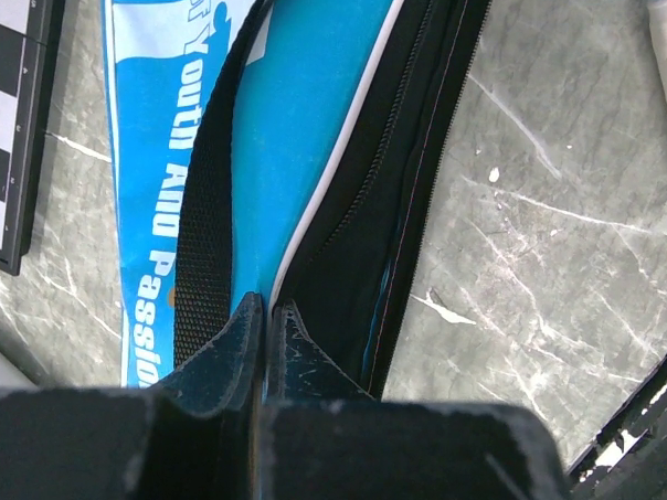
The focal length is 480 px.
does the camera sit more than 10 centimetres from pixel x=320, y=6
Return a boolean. true
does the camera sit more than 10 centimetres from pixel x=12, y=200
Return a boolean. true
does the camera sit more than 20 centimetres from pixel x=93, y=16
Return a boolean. true
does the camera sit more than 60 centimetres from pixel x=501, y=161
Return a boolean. false
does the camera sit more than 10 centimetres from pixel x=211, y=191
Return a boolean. true
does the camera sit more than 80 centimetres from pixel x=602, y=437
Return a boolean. false
